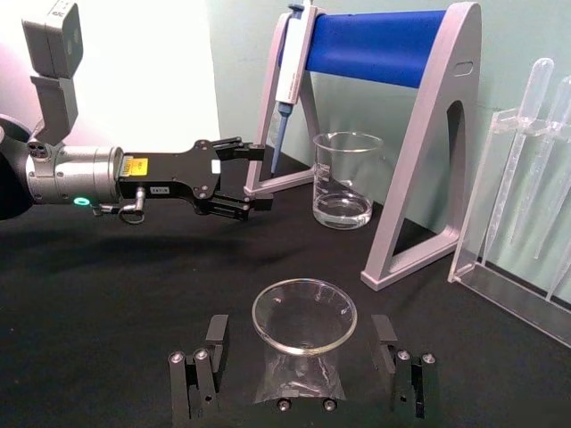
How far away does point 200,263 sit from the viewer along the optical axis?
1.392 ft

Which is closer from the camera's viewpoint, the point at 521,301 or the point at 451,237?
the point at 521,301

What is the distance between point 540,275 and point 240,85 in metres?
0.74

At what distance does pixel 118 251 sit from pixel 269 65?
0.33 meters

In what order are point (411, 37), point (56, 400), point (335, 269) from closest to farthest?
point (56, 400)
point (411, 37)
point (335, 269)

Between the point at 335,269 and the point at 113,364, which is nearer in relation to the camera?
the point at 113,364

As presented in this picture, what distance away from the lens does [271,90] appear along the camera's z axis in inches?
20.11

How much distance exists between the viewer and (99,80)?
88.8cm

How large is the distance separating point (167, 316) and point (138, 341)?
0.04 meters

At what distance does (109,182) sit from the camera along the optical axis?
32.5 cm

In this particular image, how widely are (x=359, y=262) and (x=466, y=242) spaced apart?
0.392 feet

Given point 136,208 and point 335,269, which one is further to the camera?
point 335,269

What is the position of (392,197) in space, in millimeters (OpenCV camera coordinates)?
(110, -17, 355)

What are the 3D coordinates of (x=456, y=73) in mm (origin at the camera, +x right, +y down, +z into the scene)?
(154, -126, 311)

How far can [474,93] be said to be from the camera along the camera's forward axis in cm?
33.6

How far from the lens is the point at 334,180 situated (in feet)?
1.53

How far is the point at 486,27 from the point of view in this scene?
36.5cm

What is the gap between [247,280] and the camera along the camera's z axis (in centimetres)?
39.6

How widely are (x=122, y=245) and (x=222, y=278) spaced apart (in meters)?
0.16

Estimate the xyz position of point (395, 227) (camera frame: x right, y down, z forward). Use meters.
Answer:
(0.114, 0.014, 0.355)

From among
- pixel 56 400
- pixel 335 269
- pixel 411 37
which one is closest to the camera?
pixel 56 400

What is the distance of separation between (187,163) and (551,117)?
1.072ft

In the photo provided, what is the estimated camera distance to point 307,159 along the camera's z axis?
71.5 centimetres
